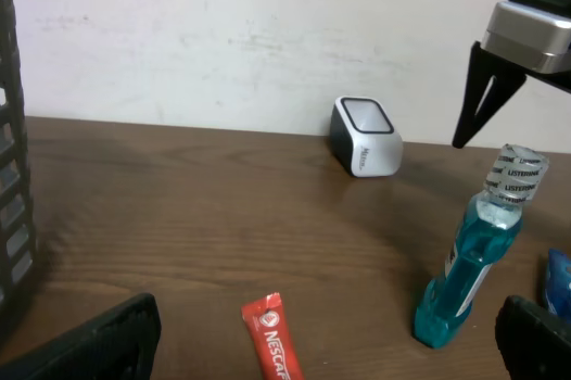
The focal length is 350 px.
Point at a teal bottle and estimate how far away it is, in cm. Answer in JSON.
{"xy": [489, 230], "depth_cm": 24.4}
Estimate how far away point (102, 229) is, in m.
0.347
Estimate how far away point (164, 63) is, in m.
0.526
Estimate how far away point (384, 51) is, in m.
0.594
